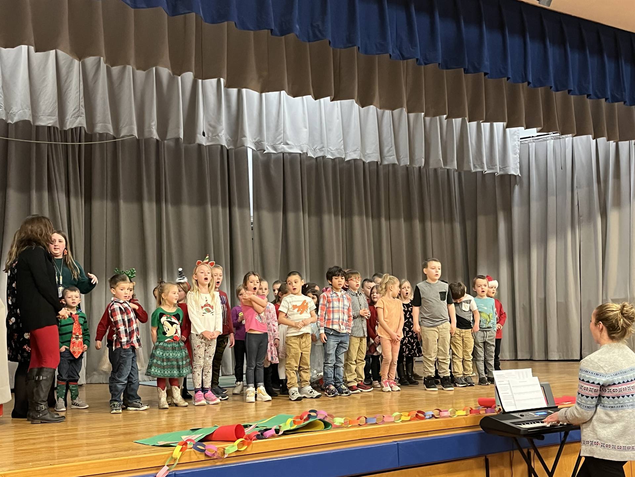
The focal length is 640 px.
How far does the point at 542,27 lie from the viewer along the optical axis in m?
5.64

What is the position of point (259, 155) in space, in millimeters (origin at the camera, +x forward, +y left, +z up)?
(8906, 799, 1152)

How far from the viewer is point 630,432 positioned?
3113 millimetres

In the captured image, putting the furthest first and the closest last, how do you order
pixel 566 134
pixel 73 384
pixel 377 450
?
1. pixel 566 134
2. pixel 73 384
3. pixel 377 450

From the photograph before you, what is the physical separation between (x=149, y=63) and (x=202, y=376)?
105 inches

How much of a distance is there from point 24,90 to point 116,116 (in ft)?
3.07

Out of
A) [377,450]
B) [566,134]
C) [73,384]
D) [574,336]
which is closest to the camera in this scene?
[377,450]

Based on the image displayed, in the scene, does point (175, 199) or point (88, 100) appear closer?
point (88, 100)

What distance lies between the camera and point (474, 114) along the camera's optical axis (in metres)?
6.71

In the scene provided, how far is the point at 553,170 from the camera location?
981 cm

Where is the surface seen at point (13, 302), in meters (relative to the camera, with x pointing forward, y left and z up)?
(4.71, 2.23, -0.47)

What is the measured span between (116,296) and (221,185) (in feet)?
11.8

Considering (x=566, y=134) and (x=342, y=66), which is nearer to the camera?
(x=342, y=66)

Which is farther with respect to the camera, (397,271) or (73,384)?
(397,271)

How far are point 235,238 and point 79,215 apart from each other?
78.9 inches

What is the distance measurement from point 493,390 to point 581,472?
2.69 m

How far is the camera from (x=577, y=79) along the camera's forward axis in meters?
5.98

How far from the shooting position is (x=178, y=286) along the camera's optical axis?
18.3 feet

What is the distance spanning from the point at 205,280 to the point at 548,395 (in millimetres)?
2782

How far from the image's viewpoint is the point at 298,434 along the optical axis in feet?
11.5

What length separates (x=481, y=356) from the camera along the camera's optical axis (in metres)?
6.81

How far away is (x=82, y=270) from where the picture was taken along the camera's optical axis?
17.3 feet

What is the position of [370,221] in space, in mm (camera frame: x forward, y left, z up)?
(9750, -800, 253)
